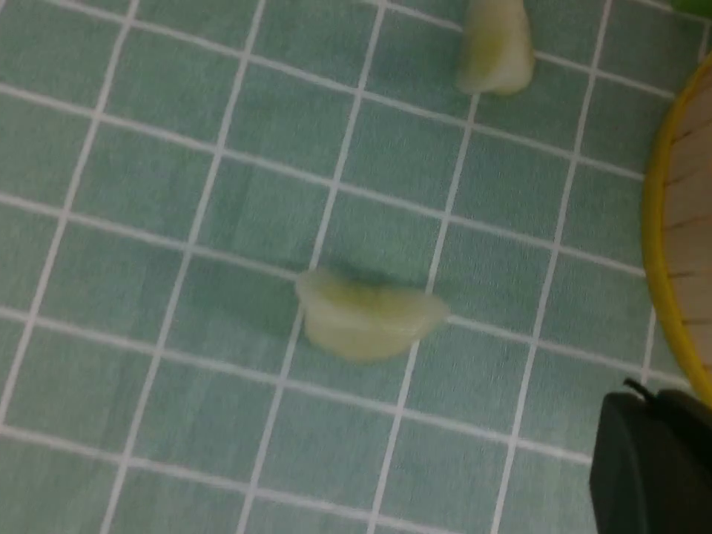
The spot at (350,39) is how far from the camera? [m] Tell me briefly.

Looking through the camera, the spot at (350,39) is about 0.291 m away.

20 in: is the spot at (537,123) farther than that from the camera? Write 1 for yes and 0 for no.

0

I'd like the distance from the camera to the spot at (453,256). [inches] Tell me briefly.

The camera sees the spot at (453,256) at a depth of 11.1 in.

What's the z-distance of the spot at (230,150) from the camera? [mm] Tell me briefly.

The spot at (230,150) appears at a camera distance of 279 mm.

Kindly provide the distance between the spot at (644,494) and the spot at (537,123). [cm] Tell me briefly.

The spot at (644,494) and the spot at (537,123) are 23.3 cm apart.

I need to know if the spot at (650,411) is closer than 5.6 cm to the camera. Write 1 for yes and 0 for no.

0

